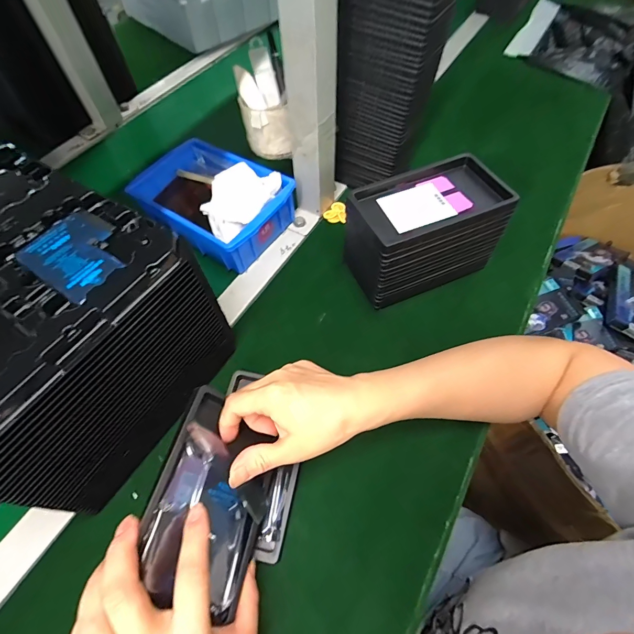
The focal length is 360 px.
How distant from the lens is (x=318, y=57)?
0.355 meters

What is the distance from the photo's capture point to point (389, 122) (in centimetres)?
45.7

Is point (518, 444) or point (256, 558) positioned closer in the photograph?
point (256, 558)

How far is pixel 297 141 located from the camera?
0.438m

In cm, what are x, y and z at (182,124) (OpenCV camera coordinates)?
(-30.3, -43.4, 81.0)

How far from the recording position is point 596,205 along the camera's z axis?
33.42 inches

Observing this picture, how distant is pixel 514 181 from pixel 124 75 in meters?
0.740

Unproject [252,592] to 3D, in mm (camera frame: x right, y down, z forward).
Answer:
(-49, 209, 272)

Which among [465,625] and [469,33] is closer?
[465,625]

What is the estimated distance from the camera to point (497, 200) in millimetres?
398

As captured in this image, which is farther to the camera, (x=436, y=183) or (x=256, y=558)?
(x=436, y=183)

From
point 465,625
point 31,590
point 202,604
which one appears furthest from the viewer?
point 31,590

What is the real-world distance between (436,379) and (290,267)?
0.829 feet

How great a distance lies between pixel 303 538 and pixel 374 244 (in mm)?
283

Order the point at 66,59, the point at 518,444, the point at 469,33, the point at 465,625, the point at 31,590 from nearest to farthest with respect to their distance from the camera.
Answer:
the point at 465,625
the point at 31,590
the point at 518,444
the point at 66,59
the point at 469,33

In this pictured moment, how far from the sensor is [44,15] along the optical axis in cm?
53.0

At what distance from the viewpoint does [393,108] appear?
44.1 cm

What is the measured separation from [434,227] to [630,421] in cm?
22.7

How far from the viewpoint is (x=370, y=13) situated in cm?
37.6

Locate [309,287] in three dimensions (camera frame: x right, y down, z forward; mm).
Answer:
(-10, -38, 463)

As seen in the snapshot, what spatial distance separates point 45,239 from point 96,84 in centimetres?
49.1

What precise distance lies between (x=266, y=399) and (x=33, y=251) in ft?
0.735

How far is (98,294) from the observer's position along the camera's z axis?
0.255 metres
